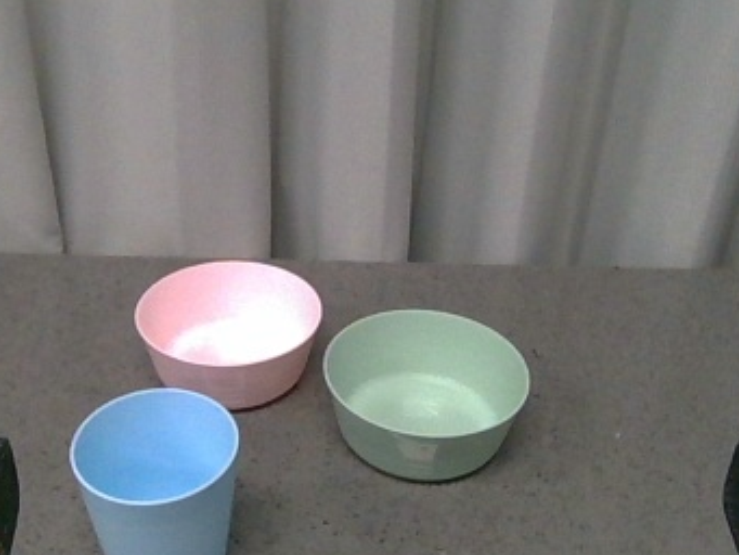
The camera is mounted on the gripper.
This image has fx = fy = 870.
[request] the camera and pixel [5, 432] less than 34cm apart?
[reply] No.
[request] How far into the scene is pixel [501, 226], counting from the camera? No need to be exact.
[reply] Around 72cm.
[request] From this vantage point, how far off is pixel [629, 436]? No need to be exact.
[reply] Around 54cm.
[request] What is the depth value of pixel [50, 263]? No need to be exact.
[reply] Around 68cm.
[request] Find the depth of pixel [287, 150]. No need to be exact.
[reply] Around 69cm.
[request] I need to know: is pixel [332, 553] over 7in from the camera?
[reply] Yes.
